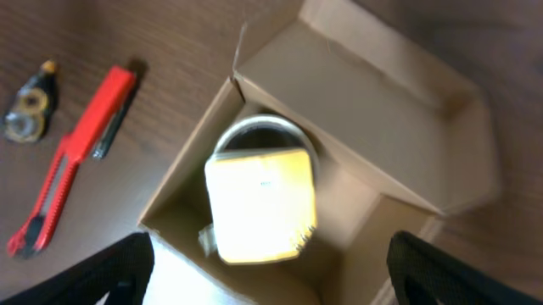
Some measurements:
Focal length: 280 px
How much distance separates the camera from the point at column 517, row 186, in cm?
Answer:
30.7 cm.
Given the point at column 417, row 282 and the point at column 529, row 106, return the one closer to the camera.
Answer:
The point at column 417, row 282.
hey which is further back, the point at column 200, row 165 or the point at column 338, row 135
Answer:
The point at column 200, row 165.
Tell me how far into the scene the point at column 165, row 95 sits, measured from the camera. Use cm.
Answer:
30.8 cm.
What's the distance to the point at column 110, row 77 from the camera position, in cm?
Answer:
27.7 cm.
